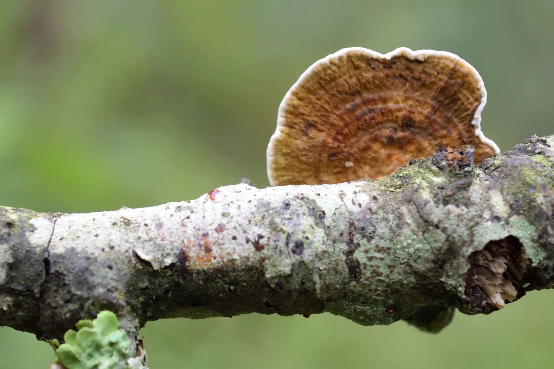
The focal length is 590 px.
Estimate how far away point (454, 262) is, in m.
0.073
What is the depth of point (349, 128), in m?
0.092
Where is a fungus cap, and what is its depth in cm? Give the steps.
Position in the image: (375, 115)
Edges: (270, 140), (485, 90)
Apparent size = sqrt((485 - 270)^2 + (140 - 90)^2) = 221 px
Real size ≈ 3.4 cm
Depth = focal length * real size / apparent size = 590 * 3.4 / 221 = 9.1 cm
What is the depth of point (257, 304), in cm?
7.8
